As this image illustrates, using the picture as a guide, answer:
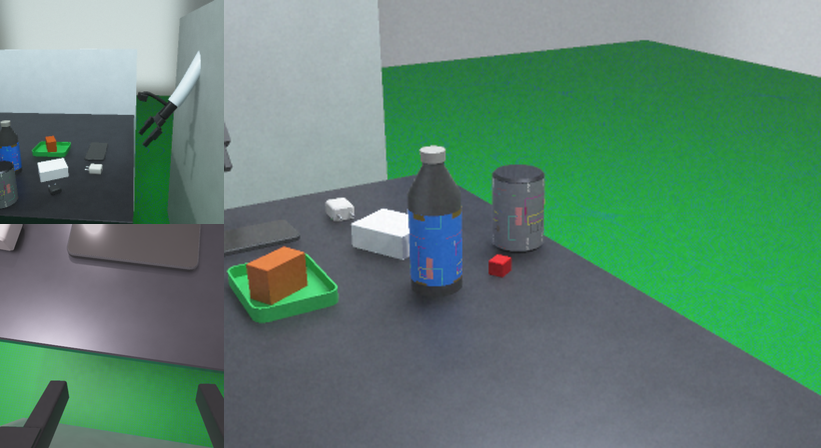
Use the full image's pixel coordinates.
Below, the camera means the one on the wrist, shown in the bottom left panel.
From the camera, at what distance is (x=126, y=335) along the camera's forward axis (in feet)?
0.719

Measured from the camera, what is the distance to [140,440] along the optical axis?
77.4cm

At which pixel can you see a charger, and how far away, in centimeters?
(0,230), 23.1 centimeters

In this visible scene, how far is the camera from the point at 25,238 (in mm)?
256

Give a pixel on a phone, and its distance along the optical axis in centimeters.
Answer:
[137,239], 23.6 centimeters

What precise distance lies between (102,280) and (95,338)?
2.75 inches

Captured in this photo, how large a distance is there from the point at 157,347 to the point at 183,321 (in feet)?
0.138

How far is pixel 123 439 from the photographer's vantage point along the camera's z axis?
751 mm

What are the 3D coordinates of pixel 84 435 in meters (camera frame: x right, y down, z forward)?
(-0.100, 0.365, 0.733)

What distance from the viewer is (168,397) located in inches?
33.68

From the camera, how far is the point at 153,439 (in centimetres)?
81.2

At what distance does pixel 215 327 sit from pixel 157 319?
0.065 metres

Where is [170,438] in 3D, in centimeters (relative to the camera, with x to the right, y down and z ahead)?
(24.8, 42.8, 81.9)

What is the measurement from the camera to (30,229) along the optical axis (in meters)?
0.258

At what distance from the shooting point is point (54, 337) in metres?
0.224
